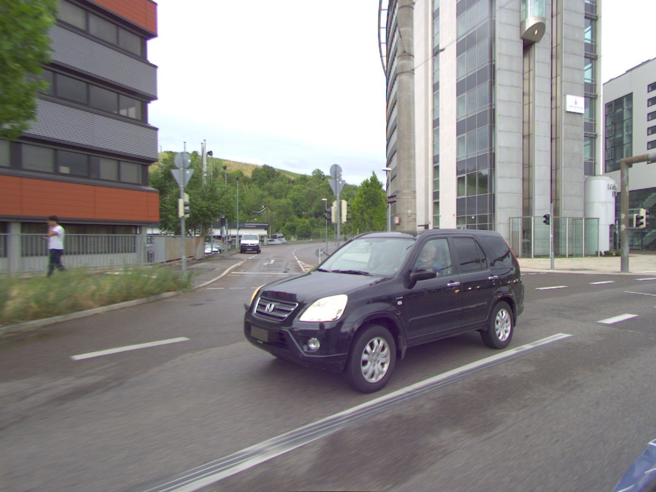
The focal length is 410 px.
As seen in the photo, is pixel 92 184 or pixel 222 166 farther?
pixel 222 166

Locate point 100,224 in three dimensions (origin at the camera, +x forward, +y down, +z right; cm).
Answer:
(2468, -125, -1366)

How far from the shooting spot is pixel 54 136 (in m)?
21.5

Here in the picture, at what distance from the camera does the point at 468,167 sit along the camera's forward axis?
35.2m

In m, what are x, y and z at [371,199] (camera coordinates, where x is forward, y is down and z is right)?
(43.98, -4.89, 4.77)

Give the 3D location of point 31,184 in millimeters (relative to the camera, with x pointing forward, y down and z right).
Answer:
(20582, -2948, -14800)

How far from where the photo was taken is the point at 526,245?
33.7 m

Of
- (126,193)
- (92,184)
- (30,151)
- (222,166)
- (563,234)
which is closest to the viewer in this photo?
(30,151)

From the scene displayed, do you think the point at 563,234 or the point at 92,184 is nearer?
the point at 92,184

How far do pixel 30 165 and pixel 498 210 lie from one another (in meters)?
30.1

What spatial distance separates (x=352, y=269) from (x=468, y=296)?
1510 millimetres

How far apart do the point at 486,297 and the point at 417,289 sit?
1344 millimetres

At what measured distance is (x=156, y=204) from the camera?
88.2ft

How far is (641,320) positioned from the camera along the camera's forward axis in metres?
7.59

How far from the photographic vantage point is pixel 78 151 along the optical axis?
74.8 ft

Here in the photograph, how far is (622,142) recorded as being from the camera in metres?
55.0

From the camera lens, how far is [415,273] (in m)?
4.55

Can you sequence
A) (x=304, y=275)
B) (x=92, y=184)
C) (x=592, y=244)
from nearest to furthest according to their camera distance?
(x=304, y=275) < (x=92, y=184) < (x=592, y=244)

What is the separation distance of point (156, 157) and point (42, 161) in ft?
21.8

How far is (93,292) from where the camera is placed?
28.1 feet

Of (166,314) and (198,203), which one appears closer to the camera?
(166,314)

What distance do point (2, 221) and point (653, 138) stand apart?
213ft

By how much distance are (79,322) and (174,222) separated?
25.1 m
